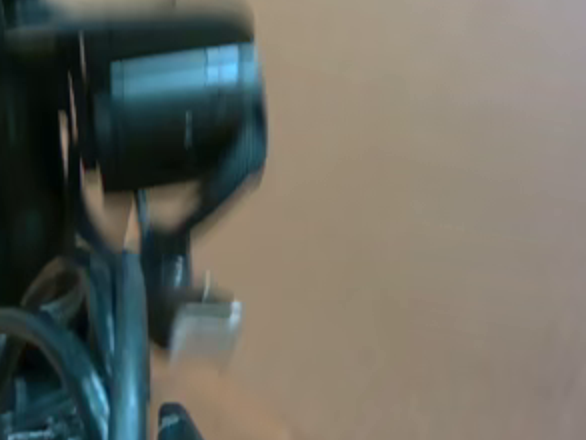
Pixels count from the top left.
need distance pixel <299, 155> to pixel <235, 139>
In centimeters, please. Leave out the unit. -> 57.5
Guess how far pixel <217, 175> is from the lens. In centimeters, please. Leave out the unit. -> 22.1
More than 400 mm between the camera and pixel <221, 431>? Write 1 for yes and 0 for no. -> 1
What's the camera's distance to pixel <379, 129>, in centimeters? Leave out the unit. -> 71.3
